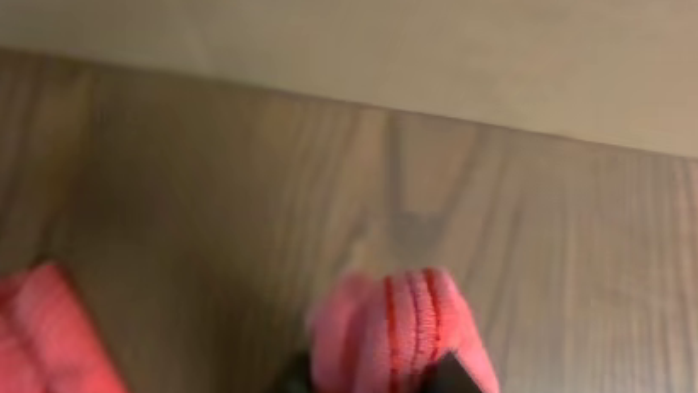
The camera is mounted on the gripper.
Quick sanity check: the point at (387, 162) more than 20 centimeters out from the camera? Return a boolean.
true
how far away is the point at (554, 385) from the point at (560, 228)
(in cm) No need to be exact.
9 centimeters
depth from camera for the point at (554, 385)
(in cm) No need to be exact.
31 centimeters
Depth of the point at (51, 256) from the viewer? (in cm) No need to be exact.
33 centimeters
